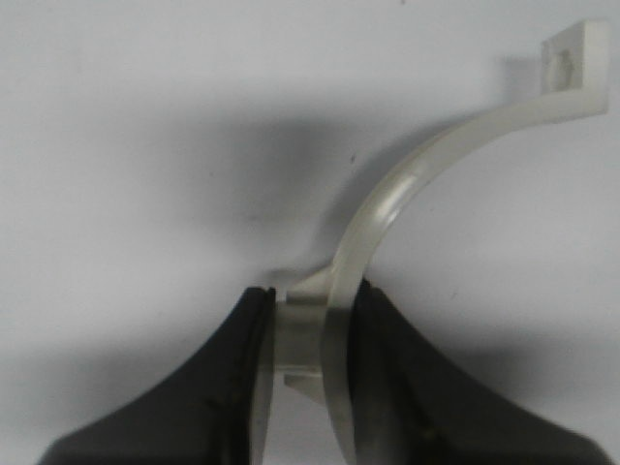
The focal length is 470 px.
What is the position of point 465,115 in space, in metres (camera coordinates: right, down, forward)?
(0.047, -0.029, 0.144)

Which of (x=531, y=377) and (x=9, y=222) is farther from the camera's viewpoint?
(x=531, y=377)

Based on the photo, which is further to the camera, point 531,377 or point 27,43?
point 531,377

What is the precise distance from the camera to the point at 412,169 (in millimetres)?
117

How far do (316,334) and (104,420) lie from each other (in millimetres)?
65

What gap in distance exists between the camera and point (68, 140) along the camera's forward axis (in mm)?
132

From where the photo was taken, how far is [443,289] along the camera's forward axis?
0.149 metres

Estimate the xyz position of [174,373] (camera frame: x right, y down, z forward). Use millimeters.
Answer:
(-23, 28, 81)

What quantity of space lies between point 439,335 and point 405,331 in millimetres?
59

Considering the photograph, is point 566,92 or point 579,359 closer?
point 566,92

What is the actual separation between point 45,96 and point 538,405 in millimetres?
176

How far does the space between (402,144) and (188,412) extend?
0.100 m

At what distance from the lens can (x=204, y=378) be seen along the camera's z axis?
7.8 cm

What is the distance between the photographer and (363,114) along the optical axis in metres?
0.141

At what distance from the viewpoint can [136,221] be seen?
0.136m

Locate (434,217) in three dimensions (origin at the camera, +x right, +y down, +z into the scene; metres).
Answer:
(0.038, 0.002, 0.147)

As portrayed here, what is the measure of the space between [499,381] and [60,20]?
0.168 m

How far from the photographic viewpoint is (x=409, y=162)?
0.387 ft

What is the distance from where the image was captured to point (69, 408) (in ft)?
0.449

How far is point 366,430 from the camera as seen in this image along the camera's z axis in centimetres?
9.8

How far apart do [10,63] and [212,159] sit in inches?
2.32
